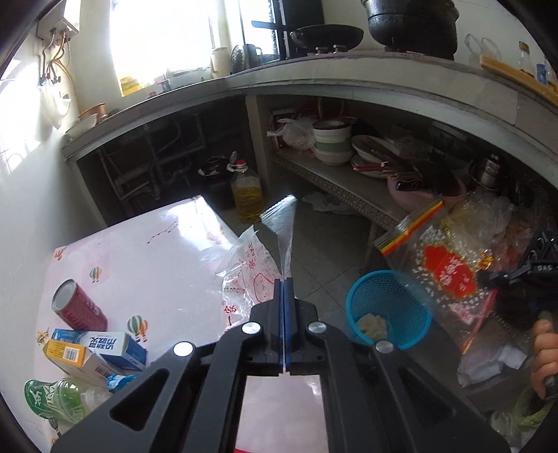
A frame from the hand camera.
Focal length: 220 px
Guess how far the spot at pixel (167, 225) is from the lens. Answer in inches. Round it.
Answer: Roughly 17 inches.
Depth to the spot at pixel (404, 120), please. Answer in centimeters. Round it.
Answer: That's 69 centimeters.
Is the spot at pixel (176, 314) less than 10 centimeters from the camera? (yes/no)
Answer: no
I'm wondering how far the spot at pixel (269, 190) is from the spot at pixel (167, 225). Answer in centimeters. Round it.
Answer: Around 76 centimeters, point to point.
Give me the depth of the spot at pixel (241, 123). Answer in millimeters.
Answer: The depth is 1308 millimeters.
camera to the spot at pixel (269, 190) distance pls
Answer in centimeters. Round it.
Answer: Approximately 112 centimeters.
